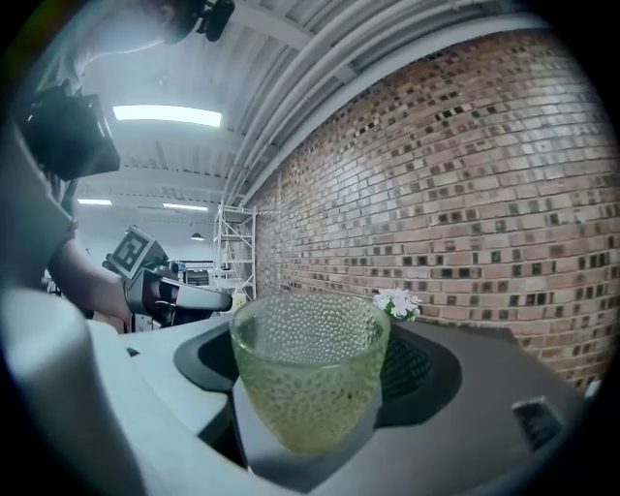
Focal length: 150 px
> Could you work out the distance between the surface at (317, 176) and the surface at (240, 122)?
1.61 metres
> Estimate how far from the lens the surface at (317, 176) is.
1.23 metres
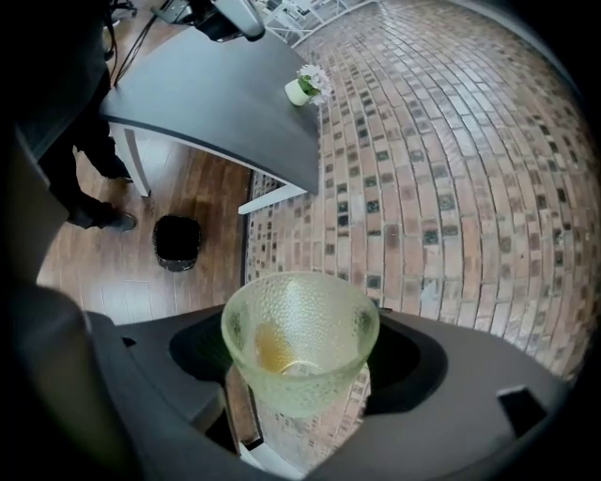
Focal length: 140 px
> Could you work out the distance between the bin located at (177, 241) and the surface at (253, 268)?
0.53 metres
> Estimate how far from the lens the cup located at (299, 329) is.
0.11 metres
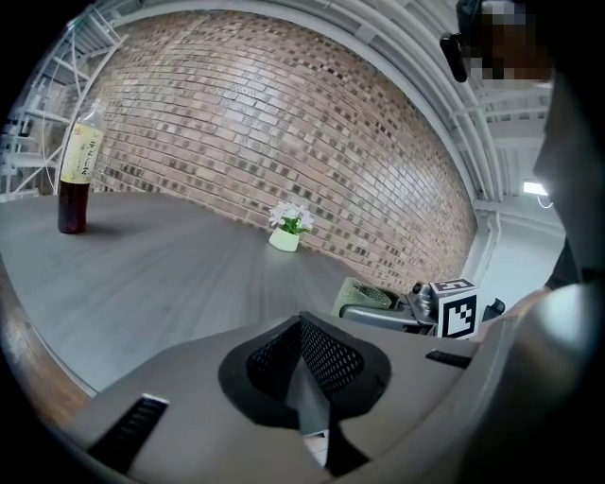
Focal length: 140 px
> Could you work out the distance between the surface at (422, 188) and the surface at (253, 150)?
1.41 metres
> Estimate how far from the lens the brick wall located at (285, 123) is.
0.67 metres
